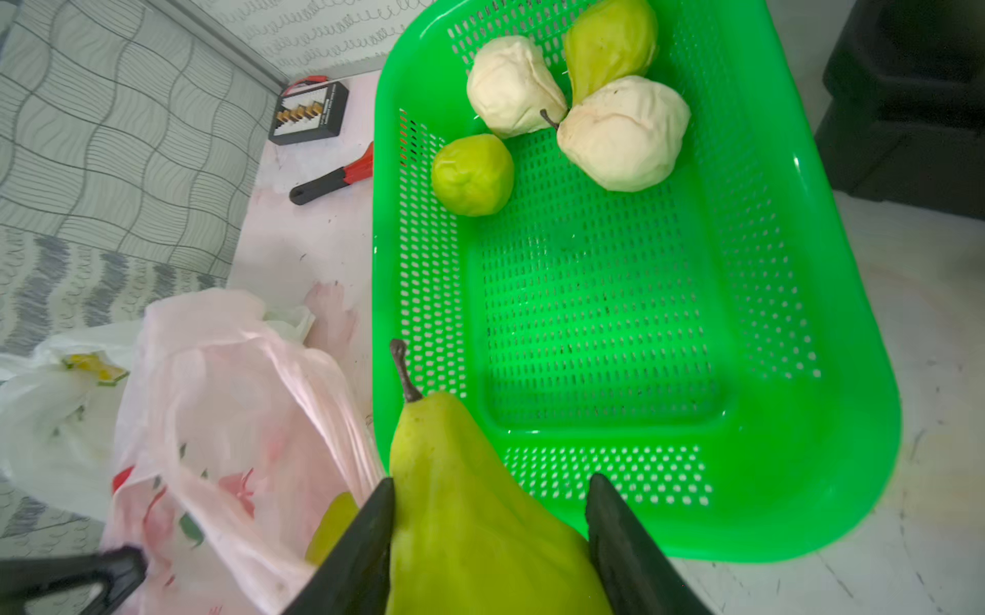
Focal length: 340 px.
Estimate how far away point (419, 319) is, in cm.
27.4
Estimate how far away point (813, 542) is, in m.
0.135
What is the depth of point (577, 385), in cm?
27.3
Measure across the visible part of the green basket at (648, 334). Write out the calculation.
Physical span ≈ 26.8 cm
Edge pixels: (373, 280), (859, 280)
Apparent span = 859 − 373 = 486 px
